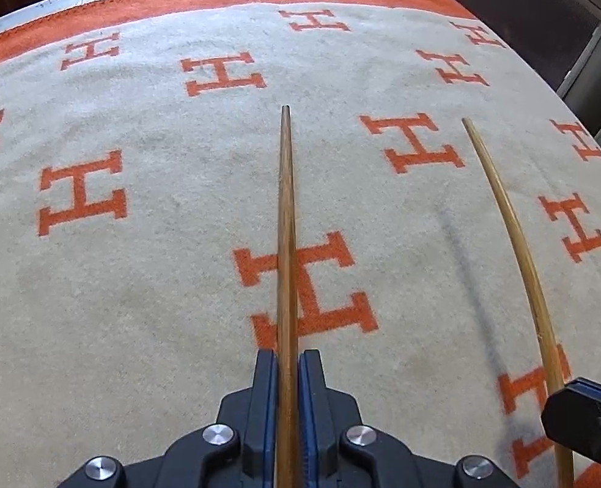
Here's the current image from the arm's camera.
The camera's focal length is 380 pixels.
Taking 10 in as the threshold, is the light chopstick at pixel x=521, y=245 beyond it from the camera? No
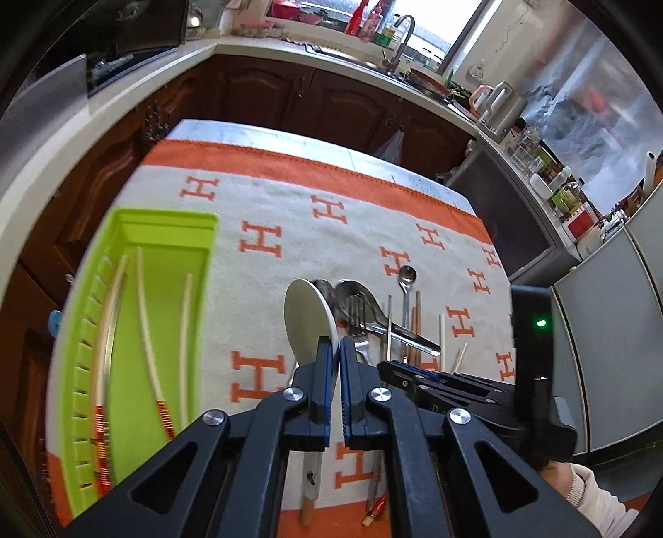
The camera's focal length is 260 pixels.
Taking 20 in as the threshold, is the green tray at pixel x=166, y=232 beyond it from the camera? No
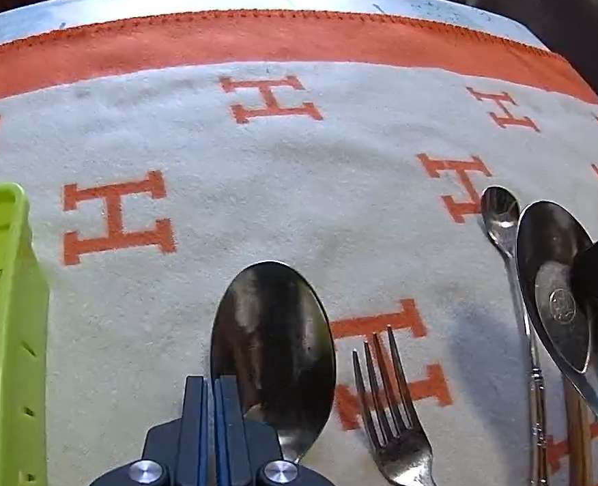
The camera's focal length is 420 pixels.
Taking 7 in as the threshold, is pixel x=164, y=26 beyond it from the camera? Yes
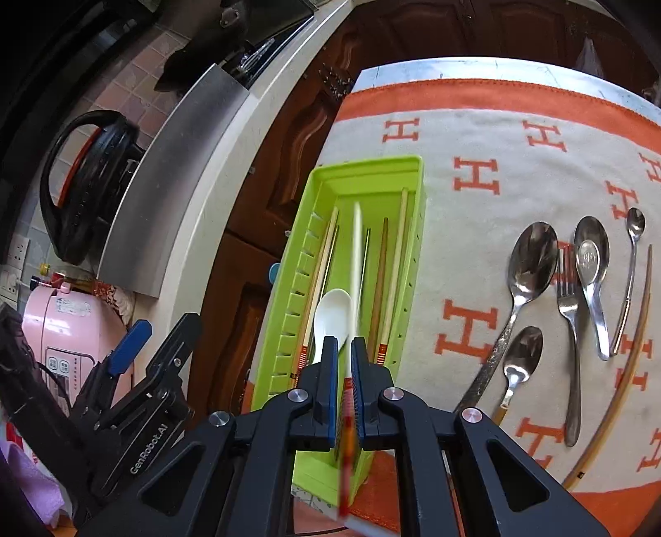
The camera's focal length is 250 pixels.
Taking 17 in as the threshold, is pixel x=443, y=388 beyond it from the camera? No
